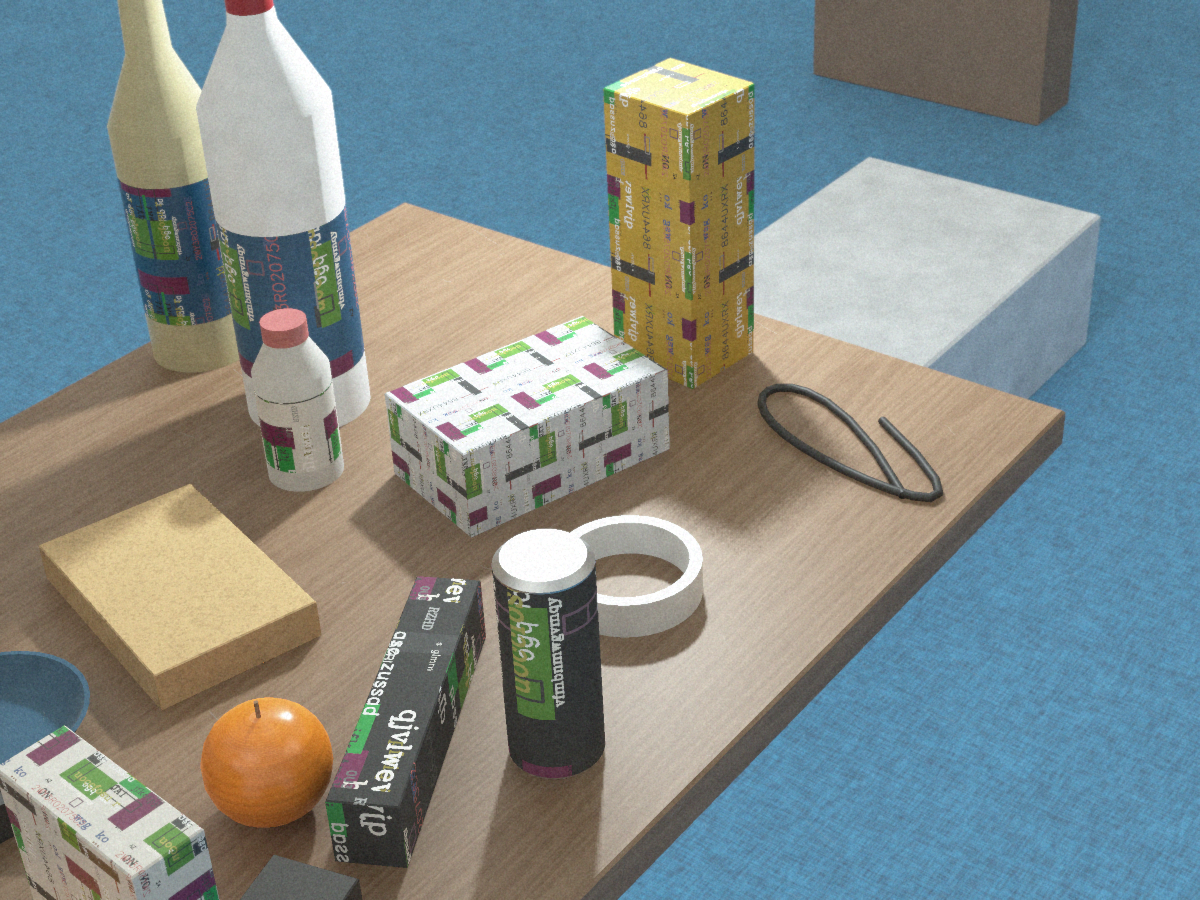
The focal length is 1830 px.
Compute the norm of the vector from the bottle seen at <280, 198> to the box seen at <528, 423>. Approx. 220 mm.
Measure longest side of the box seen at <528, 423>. Approx. 193 mm.
